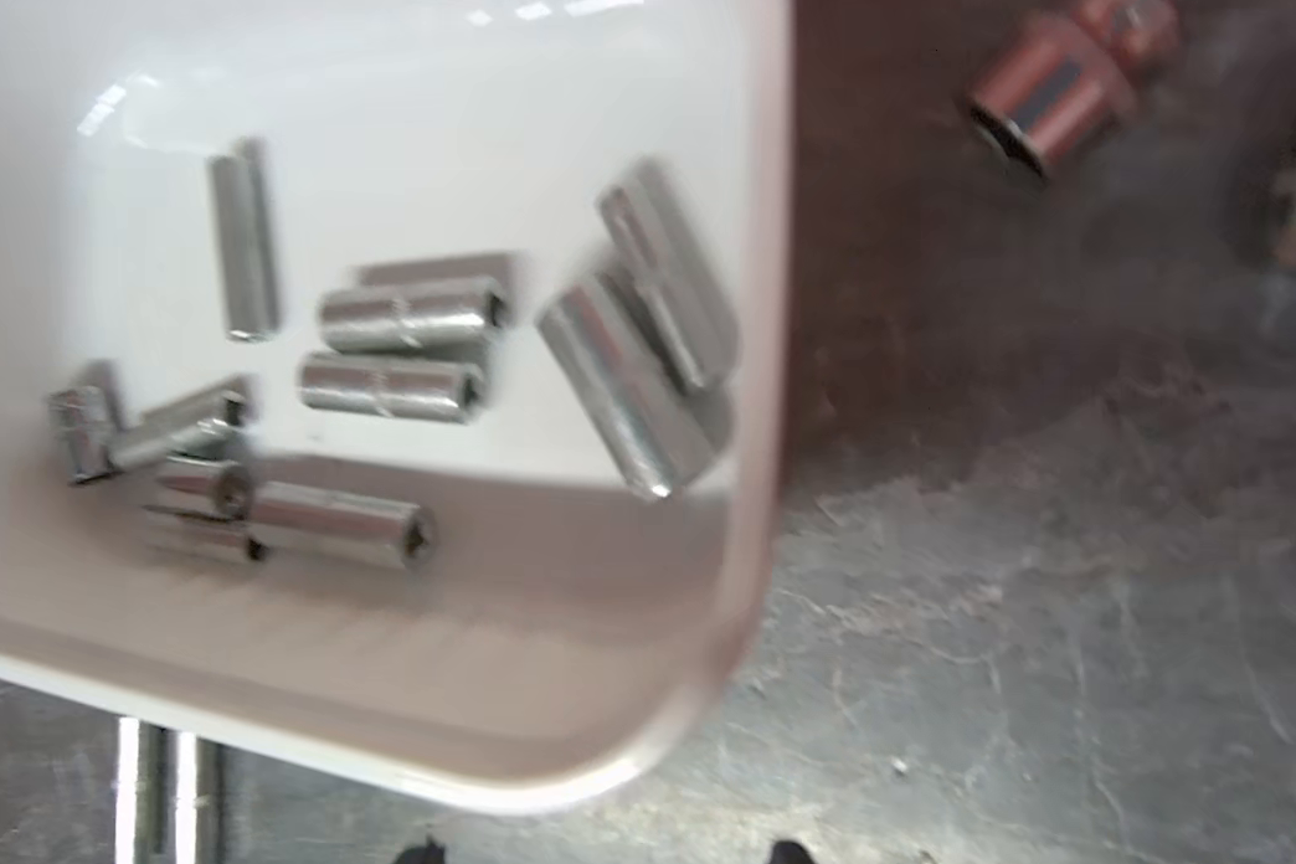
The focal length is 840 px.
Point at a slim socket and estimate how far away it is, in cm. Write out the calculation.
Position in the image: (648, 427)
Edges: (561, 296), (684, 485)
Apparent size = √((684 - 561)² + (485 - 296)²) = 225 px
Actual size ≈ 4.6 cm
Distance from the camera = focal length · actual size / apparent size = 840 · 4.6 / 225 = 17.2 cm
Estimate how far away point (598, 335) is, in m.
0.181
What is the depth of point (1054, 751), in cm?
16.3
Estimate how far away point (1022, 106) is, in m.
0.142
